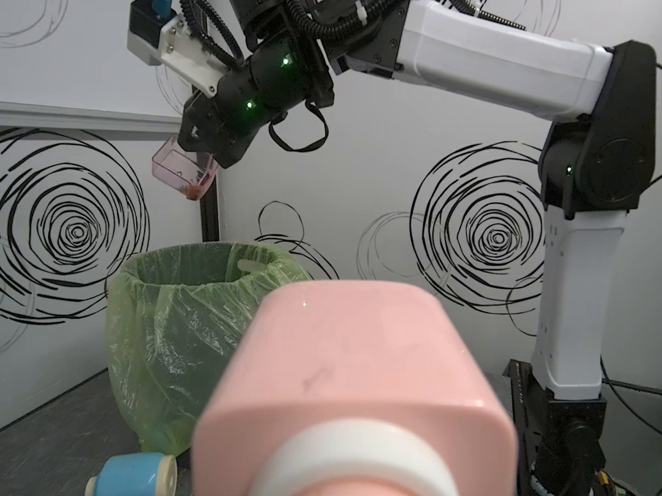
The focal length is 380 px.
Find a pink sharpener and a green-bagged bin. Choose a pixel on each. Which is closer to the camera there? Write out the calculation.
Pink sharpener: at (354, 444), depth ≈ 6.1 cm
Green-bagged bin: at (186, 292), depth ≈ 39.8 cm
Compare the depths: 6.1 < 39.8
Answer: pink sharpener
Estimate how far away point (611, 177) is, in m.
0.340
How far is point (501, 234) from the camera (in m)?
0.720
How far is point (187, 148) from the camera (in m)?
0.421
